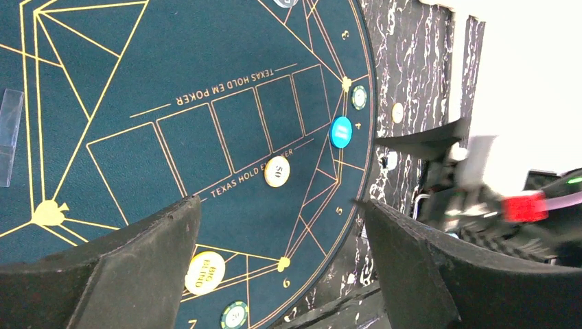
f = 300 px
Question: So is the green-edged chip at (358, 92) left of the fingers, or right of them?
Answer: right

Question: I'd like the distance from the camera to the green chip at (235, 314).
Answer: 15.2 in

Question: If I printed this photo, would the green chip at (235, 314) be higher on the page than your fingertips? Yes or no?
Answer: no

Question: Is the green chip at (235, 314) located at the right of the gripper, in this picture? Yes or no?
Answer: no

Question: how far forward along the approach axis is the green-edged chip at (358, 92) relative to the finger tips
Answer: 13.2 in

